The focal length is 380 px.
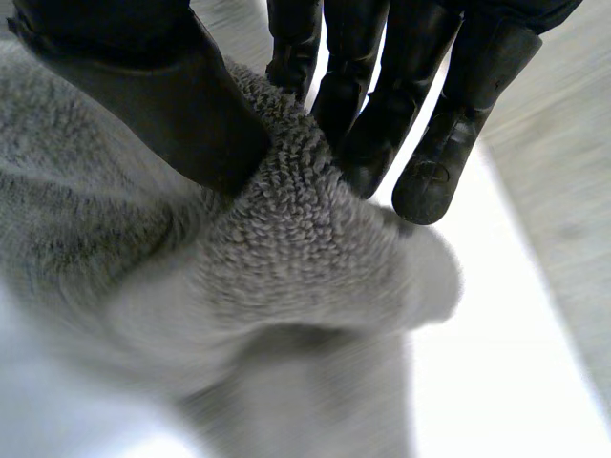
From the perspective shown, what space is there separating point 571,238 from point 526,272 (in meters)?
0.09

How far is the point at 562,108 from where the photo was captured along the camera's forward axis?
1.934ft

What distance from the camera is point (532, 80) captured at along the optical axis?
2.023ft

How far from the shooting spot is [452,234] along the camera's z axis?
0.49 metres

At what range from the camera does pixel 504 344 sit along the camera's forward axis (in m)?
0.47

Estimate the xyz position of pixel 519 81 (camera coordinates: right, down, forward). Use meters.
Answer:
(0.367, -0.244, 0.629)

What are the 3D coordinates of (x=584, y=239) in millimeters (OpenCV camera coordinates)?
(440, 22, 579)

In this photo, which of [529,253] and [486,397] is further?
[529,253]

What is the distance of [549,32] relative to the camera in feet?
1.95

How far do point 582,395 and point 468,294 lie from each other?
330mm

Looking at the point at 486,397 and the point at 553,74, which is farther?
the point at 553,74

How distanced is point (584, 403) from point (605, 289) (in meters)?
0.18

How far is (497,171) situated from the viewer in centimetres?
66.3

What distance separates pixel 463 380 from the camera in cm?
37.6

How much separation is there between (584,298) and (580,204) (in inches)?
5.78

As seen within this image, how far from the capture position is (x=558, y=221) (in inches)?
23.71

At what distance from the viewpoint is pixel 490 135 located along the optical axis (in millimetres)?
667

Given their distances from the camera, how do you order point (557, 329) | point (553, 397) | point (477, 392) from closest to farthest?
point (477, 392) → point (553, 397) → point (557, 329)

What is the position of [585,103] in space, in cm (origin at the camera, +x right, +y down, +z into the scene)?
(43.3, -18.7, 56.9)

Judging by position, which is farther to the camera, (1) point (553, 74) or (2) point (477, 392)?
(1) point (553, 74)

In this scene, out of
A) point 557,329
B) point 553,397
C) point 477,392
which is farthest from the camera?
point 557,329

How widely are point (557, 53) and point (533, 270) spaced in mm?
351

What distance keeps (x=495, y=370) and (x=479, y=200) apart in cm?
29.0
